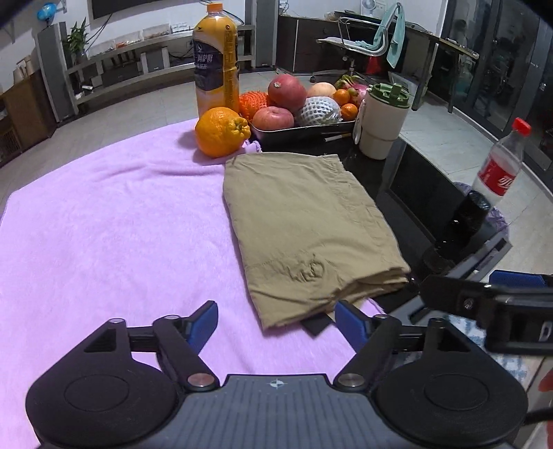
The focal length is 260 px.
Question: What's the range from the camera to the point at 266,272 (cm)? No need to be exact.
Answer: I'd say 28 centimeters.

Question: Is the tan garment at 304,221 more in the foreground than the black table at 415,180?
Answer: Yes.

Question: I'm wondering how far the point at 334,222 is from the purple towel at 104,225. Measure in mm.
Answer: Straight line: 343 millimeters.

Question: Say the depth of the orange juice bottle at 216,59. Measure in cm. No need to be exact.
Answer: Looks like 36 centimeters.

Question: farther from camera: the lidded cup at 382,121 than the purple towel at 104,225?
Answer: Yes.

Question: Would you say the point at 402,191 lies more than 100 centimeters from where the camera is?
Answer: No.

